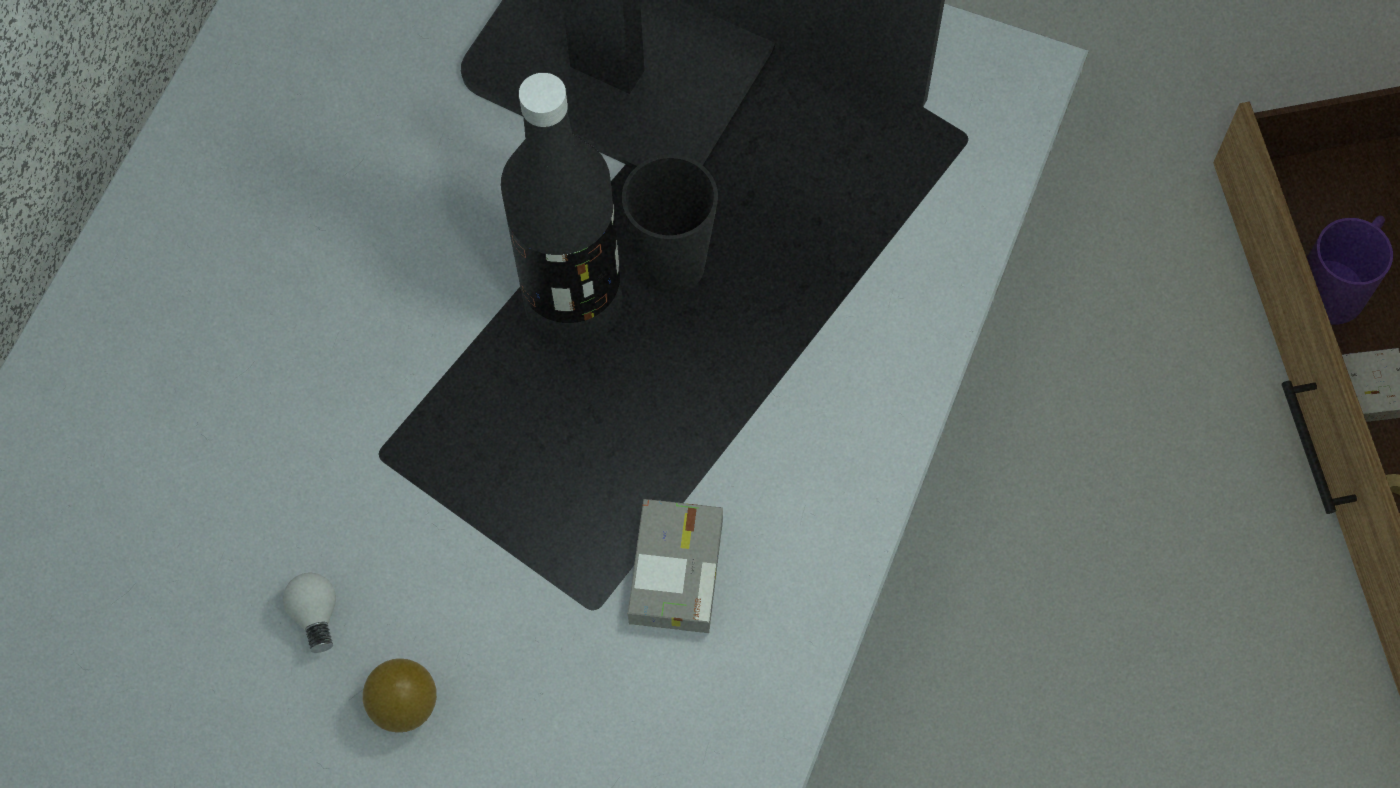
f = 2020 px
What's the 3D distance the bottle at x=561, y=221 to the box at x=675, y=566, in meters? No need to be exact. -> Estimated: 0.3 metres.
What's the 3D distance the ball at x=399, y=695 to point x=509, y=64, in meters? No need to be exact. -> Estimated: 0.5 metres.
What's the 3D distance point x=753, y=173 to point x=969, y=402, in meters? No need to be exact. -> Estimated: 0.7 metres.
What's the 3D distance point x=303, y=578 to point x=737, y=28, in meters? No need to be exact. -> Estimated: 0.6 metres.
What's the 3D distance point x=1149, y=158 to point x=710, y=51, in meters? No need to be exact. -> Estimated: 0.9 metres.
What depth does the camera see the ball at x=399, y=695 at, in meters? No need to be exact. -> About 1.4 metres from the camera.
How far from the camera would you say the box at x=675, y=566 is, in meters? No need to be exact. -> It's 1.5 metres away.
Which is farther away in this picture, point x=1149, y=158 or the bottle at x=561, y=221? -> Point x=1149, y=158 is the farther one.
